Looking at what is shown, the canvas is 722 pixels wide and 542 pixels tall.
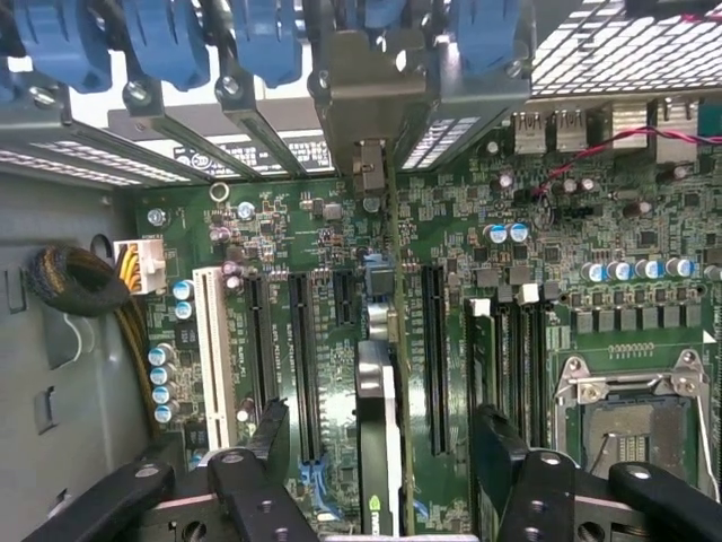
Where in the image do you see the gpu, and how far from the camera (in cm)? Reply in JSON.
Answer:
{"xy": [378, 453], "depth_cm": 13.6}

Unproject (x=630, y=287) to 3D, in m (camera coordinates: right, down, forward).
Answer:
(0.128, 0.005, 0.210)

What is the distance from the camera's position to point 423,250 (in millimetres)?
208

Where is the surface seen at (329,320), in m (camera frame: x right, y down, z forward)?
(-0.014, 0.021, 0.210)

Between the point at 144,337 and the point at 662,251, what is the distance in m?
0.248

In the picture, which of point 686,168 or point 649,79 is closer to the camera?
point 649,79

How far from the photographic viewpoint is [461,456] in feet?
0.706

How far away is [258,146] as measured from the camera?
0.139 metres

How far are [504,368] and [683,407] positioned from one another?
9.0cm

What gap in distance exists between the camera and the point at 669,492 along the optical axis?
86mm

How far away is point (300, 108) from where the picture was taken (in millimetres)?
110

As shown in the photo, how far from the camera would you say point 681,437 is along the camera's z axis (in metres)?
0.215

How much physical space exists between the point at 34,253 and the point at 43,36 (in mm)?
94

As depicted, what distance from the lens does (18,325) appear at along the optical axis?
14.3 cm

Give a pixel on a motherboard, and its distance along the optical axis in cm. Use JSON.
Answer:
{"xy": [328, 237], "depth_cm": 20.7}

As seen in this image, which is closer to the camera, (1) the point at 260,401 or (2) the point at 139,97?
(2) the point at 139,97

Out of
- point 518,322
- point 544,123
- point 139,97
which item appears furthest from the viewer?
point 518,322

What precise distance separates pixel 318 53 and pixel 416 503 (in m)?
0.206

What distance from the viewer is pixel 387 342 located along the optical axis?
0.146m
